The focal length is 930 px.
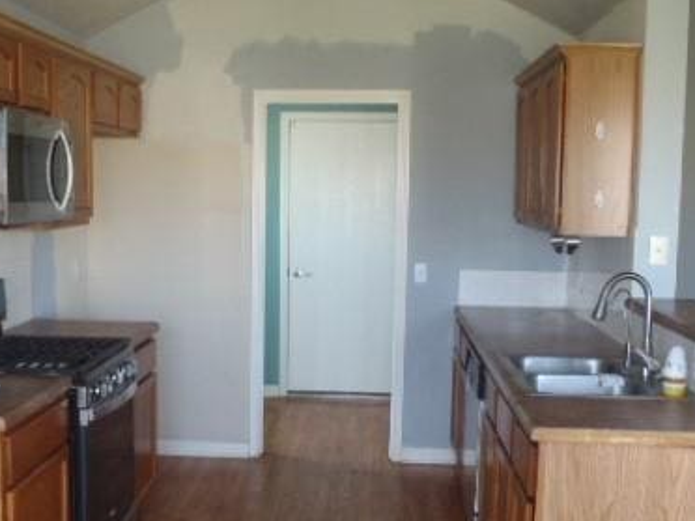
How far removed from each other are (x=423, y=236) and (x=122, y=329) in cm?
173

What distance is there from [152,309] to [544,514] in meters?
2.99

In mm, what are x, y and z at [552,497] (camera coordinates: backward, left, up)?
(-2540, -555, -645)

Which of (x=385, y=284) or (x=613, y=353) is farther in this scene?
(x=385, y=284)

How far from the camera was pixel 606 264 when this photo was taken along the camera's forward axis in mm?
4086

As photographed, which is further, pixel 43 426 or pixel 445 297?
pixel 445 297

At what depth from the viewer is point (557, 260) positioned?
16.2 ft

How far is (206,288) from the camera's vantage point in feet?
16.5

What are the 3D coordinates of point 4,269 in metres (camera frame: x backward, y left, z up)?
(-3.97, 1.49, -0.04)

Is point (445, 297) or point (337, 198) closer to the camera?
point (445, 297)

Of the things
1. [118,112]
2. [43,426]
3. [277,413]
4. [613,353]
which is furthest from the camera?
[277,413]

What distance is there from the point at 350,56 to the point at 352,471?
2186mm

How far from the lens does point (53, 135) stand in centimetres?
338

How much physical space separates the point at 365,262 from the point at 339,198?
0.48 m

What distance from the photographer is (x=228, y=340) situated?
16.6ft

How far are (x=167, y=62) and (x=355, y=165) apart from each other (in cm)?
192

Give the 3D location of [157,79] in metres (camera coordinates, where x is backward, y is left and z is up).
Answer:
(-4.91, 1.00, 0.96)

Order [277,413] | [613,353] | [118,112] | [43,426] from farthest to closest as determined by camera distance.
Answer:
[277,413]
[118,112]
[613,353]
[43,426]

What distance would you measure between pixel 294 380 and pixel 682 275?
2721 mm

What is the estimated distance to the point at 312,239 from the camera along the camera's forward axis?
6.57 metres

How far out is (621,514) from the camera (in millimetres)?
2539

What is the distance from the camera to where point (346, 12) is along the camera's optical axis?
490 centimetres

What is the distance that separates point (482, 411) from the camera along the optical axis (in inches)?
140
